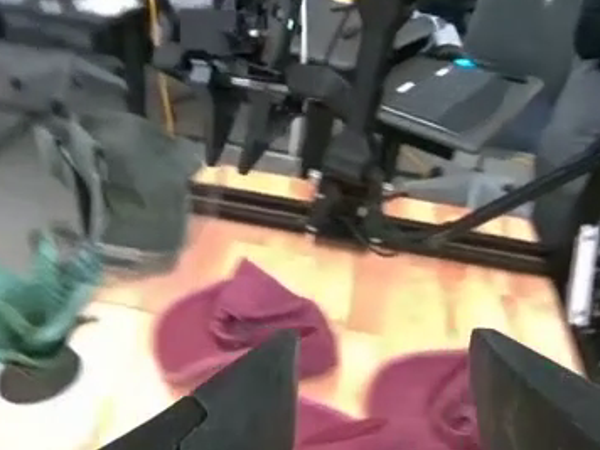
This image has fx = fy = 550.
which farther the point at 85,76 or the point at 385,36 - The point at 85,76
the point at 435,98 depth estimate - 1.28 m
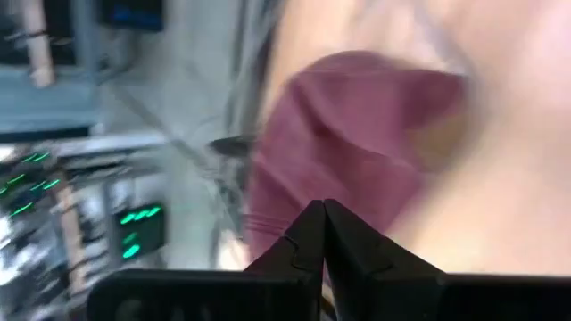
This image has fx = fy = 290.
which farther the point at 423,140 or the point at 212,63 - The point at 212,63
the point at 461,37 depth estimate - 0.21 m
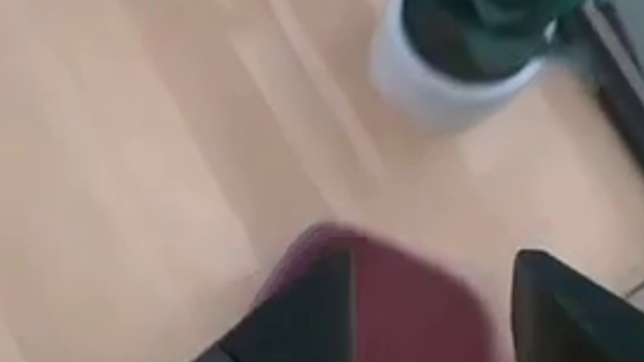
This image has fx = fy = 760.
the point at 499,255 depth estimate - 0.47 m
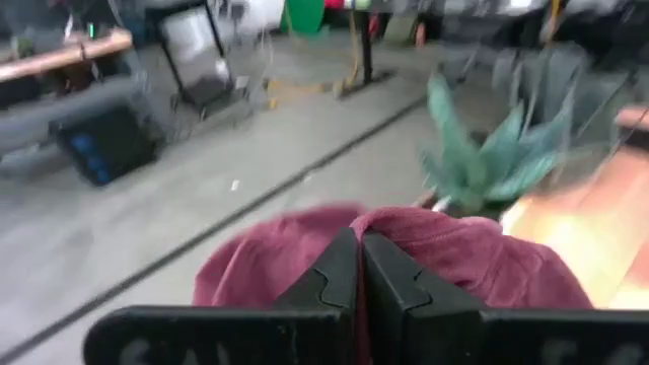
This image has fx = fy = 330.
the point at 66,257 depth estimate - 1.84 m
